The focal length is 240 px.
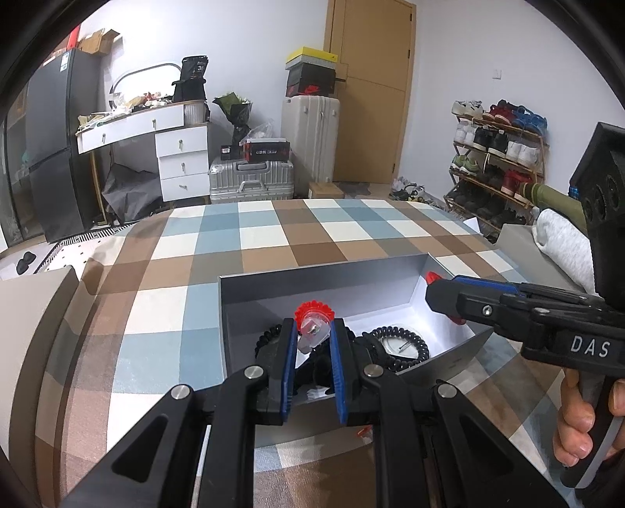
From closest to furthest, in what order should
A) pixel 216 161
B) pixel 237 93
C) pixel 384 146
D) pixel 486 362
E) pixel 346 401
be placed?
pixel 346 401, pixel 486 362, pixel 216 161, pixel 237 93, pixel 384 146

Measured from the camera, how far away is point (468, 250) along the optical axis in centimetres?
36.7

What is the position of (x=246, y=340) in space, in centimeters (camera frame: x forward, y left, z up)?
(18.1, 5.3, -5.9)

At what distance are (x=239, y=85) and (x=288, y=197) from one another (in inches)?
40.42

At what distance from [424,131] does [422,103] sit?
28.9 centimetres

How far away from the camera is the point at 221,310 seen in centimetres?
12.9

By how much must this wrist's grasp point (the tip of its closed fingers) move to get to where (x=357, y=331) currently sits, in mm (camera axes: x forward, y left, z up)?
(73, -40, -22)

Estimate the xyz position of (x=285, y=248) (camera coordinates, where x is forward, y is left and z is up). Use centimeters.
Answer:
(31.2, 3.5, 2.4)

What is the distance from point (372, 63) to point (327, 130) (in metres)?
1.024

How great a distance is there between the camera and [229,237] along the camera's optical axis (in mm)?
324

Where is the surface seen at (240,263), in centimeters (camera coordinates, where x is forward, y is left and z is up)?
(27.7, 8.6, 0.4)

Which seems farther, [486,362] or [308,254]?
[308,254]

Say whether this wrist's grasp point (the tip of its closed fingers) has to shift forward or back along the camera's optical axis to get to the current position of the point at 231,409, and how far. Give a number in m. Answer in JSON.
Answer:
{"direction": "back", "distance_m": 0.071}

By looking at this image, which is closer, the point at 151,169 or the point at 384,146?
the point at 151,169

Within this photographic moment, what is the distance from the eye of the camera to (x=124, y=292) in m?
0.211

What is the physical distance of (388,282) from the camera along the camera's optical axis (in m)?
0.208

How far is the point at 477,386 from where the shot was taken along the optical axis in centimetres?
15.5

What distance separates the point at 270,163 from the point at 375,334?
1.214 metres

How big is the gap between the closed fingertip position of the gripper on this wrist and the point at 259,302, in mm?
57

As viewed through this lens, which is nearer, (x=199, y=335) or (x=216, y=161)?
(x=199, y=335)

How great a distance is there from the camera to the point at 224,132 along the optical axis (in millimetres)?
1539

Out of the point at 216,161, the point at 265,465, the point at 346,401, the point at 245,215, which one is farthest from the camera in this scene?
the point at 216,161

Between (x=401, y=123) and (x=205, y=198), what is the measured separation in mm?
1899

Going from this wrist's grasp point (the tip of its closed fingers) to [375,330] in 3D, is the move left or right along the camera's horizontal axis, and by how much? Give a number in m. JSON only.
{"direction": "right", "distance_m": 0.054}

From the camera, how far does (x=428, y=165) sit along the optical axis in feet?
5.970

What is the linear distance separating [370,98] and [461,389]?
7.423 ft

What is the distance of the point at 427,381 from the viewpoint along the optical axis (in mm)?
133
